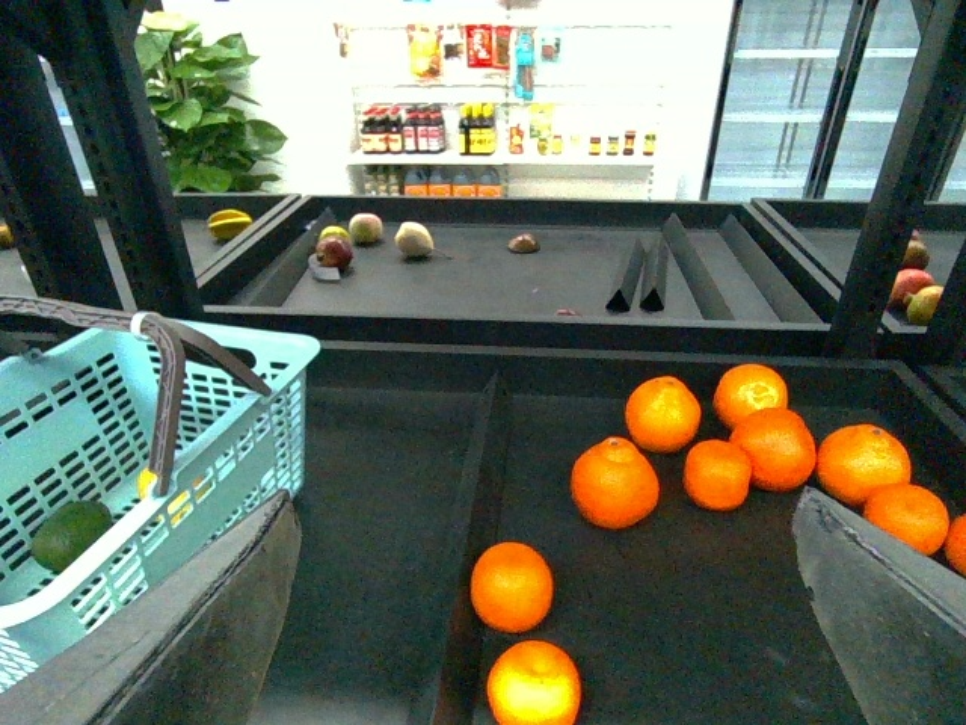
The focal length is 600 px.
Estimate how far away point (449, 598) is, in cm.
51.5
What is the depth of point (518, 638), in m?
0.557
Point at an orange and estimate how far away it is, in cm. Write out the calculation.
Pixel: (725, 446)
Opposite edges: (716, 440), (716, 511)
Apparent span = 511 - 440 = 71 px
True span ~ 8.0 cm
Distance = focal length * true span / apparent span = 600 * 8.0 / 71 = 67.6 cm
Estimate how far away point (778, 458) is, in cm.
67.8
